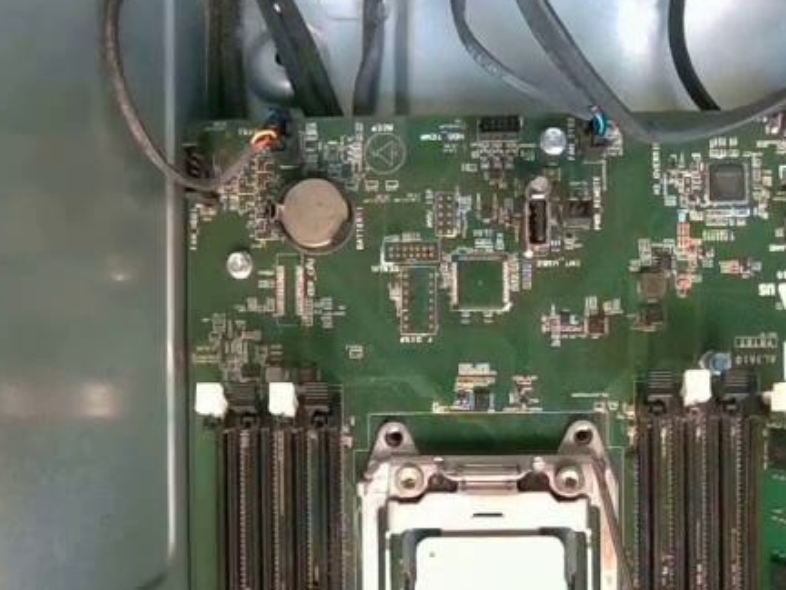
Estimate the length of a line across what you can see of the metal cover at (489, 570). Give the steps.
Real size ≈ 7.8 cm
Edges: (361, 574), (625, 566)
Size in the image = √((625 - 361)² + (574 - 566)²) = 264 px
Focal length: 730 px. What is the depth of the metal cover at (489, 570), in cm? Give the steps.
Depth = focal length × real size / size in the image = 730 × 7.8 / 264 = 21.6 cm
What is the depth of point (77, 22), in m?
0.165
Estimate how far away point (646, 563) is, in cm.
21.2
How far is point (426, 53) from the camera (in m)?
0.232
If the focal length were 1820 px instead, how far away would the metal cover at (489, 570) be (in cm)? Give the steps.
Depth = focal length × real size / size in the image = 1820 × 7.8 / 264 = 53.8 cm
